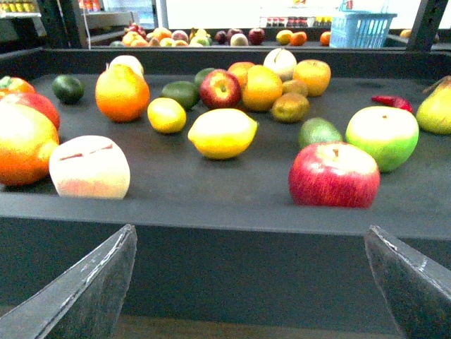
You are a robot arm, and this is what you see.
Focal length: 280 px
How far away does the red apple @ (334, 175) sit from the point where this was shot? The red apple @ (334, 175) sits about 0.233 meters away.
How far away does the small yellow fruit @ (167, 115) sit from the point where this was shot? The small yellow fruit @ (167, 115) sits about 0.439 meters away.
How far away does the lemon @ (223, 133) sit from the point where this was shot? The lemon @ (223, 133) sits about 0.360 meters away.
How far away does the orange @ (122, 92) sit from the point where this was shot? The orange @ (122, 92) sits about 0.476 meters away.
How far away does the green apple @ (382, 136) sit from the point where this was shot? The green apple @ (382, 136) sits about 0.324 meters away.
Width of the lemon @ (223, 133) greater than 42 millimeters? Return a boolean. true
